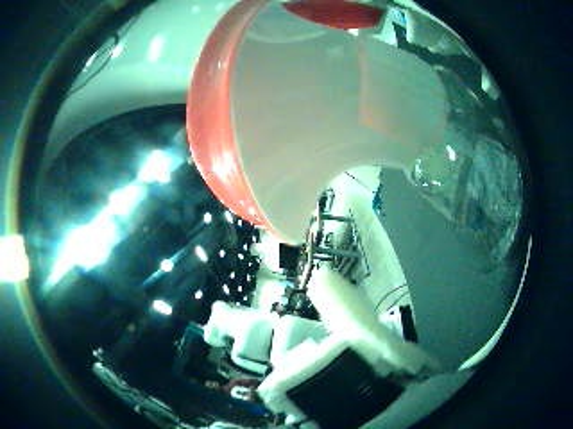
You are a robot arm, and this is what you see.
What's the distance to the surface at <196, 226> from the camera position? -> about 3.5 metres
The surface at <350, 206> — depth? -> about 2.6 metres
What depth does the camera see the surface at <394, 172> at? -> about 0.3 metres
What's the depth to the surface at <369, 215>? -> about 1.8 metres
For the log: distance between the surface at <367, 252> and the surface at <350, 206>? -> about 1.2 metres
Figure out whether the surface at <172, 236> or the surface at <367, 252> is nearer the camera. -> the surface at <367, 252>
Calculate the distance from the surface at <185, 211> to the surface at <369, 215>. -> about 4.1 metres
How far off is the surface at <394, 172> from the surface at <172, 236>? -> about 4.1 metres
